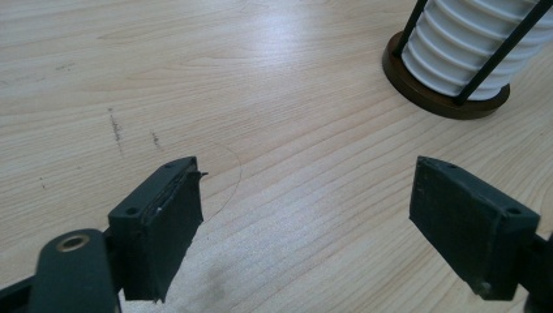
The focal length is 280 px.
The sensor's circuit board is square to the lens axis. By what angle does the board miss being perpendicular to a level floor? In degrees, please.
56
